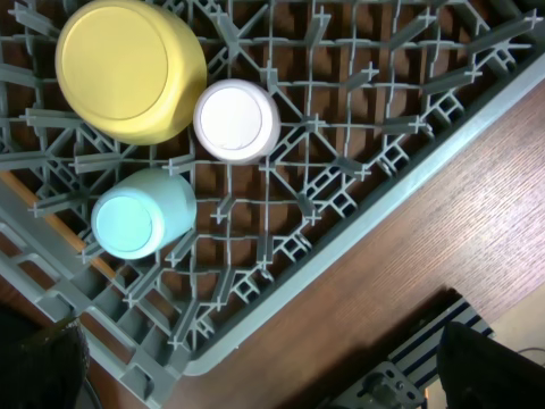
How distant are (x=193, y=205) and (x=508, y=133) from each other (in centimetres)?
31.8

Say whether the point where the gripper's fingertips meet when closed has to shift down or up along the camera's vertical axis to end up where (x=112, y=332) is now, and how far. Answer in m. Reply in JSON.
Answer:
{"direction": "down", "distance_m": 0.086}

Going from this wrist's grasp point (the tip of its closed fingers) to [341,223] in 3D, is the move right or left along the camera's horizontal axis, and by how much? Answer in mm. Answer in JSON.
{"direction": "right", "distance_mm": 72}

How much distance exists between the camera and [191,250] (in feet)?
1.261

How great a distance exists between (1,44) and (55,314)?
0.854ft

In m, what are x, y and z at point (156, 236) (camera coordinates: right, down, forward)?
(-0.089, 0.025, 0.280)

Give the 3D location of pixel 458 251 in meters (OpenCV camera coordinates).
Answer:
(0.196, 0.050, 0.395)

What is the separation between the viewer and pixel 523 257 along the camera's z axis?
0.397 metres

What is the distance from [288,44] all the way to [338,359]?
339 millimetres

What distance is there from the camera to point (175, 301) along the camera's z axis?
1.284 feet

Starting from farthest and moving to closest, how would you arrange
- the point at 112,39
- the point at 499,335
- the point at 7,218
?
the point at 499,335
the point at 7,218
the point at 112,39

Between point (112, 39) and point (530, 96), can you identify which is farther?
point (530, 96)

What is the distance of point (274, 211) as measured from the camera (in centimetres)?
37.8

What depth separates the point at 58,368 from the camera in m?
0.081

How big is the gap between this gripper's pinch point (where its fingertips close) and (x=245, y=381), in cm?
37.3

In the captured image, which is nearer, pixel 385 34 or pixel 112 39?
pixel 112 39

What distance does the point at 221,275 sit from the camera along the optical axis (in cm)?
37.9

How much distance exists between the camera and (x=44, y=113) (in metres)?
0.297

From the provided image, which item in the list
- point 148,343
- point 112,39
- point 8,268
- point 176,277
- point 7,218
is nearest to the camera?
point 112,39

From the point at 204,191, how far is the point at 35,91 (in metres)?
0.188

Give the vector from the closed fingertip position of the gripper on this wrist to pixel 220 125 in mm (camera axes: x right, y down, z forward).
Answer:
(-34, -91, 169)

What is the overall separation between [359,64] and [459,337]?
313 millimetres

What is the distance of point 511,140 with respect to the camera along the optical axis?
0.372 m

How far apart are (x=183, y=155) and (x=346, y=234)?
18.0 centimetres

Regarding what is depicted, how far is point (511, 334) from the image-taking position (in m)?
1.288

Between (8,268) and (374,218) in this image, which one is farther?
(374,218)

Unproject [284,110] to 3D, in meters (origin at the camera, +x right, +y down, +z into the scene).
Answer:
(0.011, -0.090, 0.353)
